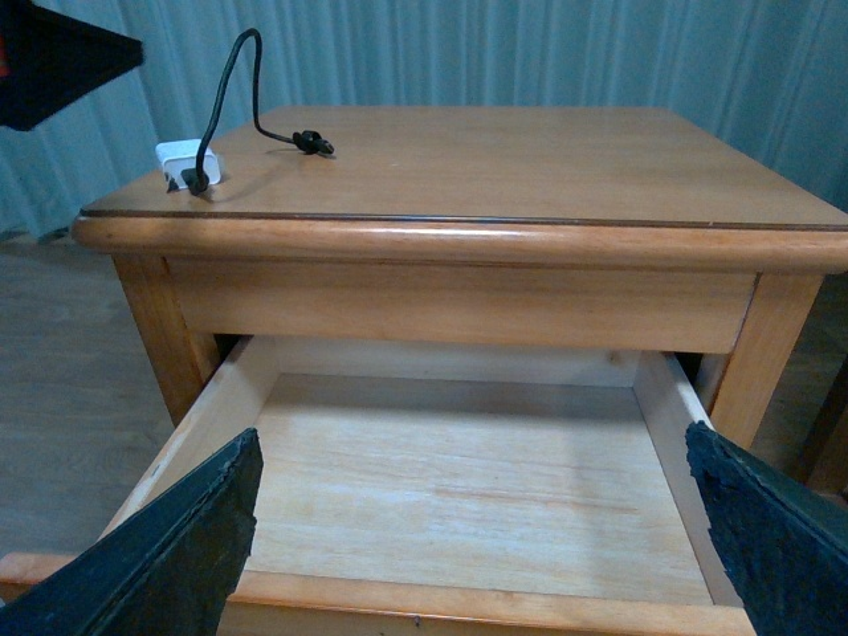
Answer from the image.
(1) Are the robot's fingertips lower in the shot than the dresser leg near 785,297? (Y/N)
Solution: Y.
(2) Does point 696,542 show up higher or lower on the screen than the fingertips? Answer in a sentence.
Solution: Point 696,542 is lower in the photo.
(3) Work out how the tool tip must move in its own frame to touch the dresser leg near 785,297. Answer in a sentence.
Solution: It's 21.6 cm right, 7.9 cm down and 21.6 cm forward.
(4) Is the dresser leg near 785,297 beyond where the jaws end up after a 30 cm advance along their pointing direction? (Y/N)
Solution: N
